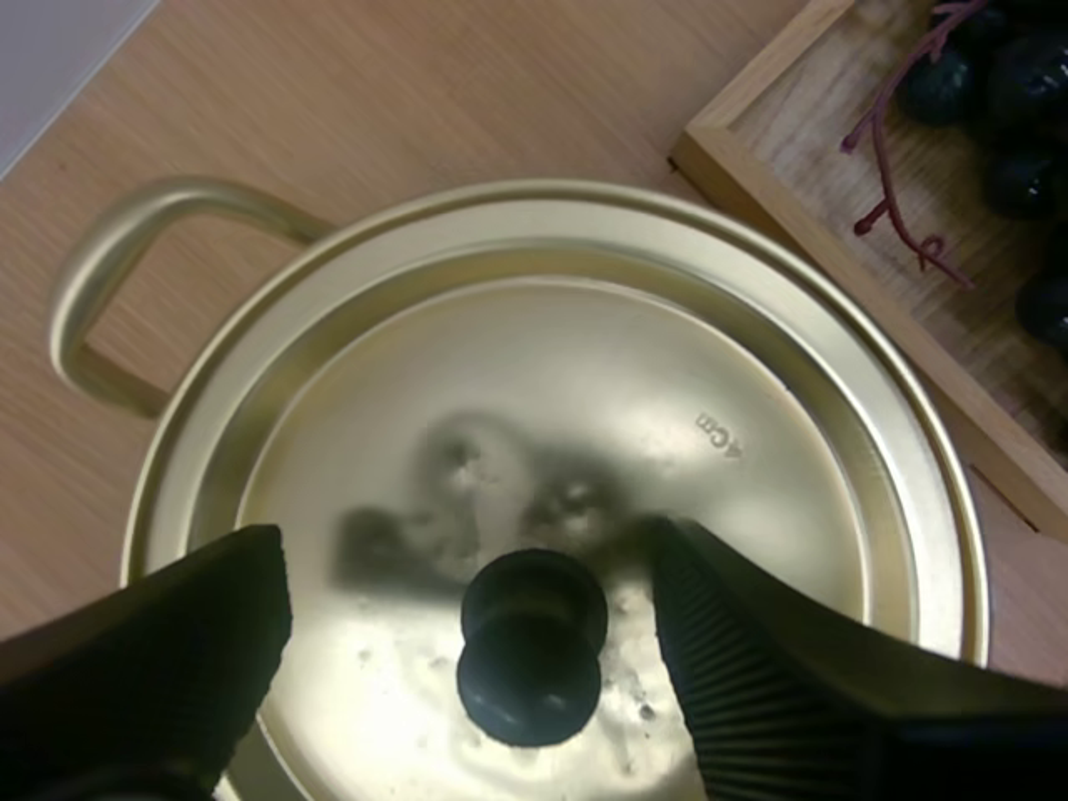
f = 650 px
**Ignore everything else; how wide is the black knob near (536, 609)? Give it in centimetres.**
2.2 cm

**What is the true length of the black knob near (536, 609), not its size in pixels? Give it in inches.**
1.4 in

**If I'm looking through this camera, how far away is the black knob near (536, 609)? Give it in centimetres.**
10.8 cm

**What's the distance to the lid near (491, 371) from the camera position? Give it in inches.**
5.1 in

